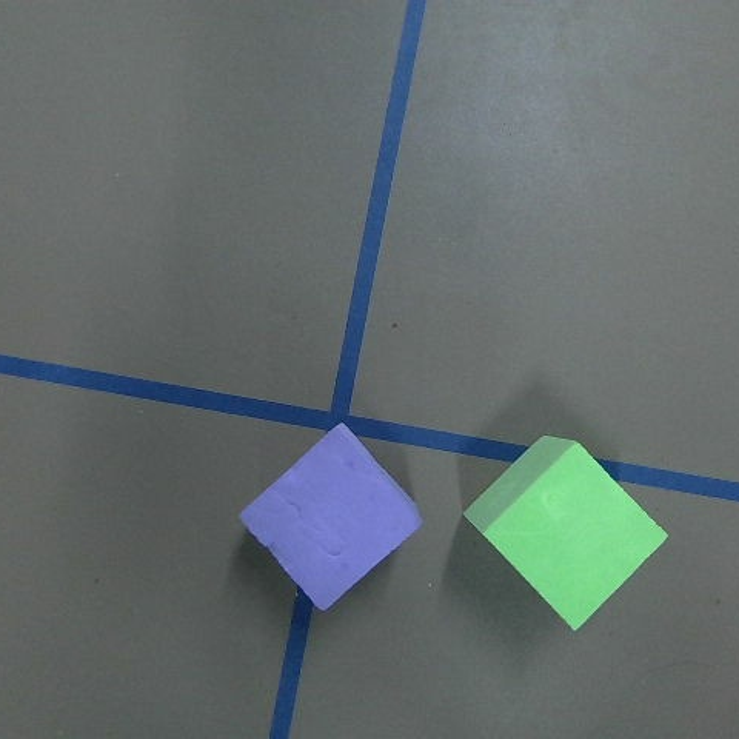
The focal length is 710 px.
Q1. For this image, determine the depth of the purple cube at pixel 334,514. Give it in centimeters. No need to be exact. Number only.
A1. 32

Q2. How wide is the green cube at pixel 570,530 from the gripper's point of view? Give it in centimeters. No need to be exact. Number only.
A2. 8

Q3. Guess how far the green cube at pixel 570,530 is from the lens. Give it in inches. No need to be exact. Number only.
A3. 13

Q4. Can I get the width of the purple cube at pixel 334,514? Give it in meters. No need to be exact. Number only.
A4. 0.06

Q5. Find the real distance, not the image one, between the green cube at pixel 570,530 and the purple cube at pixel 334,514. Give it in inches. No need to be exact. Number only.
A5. 4

